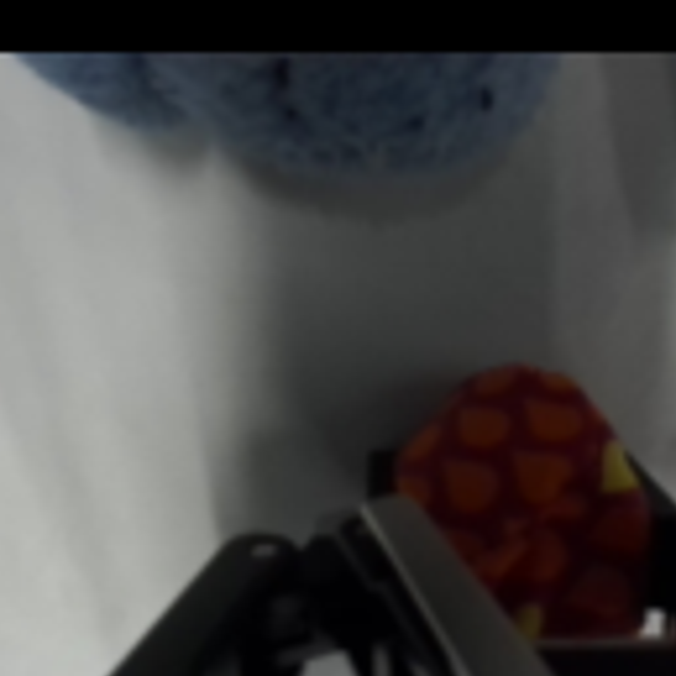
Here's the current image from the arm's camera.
distance from camera to the table at (23, 374):
6.4in
distance from camera to the red ball at (526, 489):
4.6in
distance from camera to the spot at pixel (123, 411):
6.4in
distance from camera to the spot at pixel (584, 448):
4.7in
distance from camera to the spot at pixel (563, 201):
5.9in
distance from camera to the spot at pixel (432, 275):
6.0in
distance from camera to the spot at pixel (453, 479):
4.8in
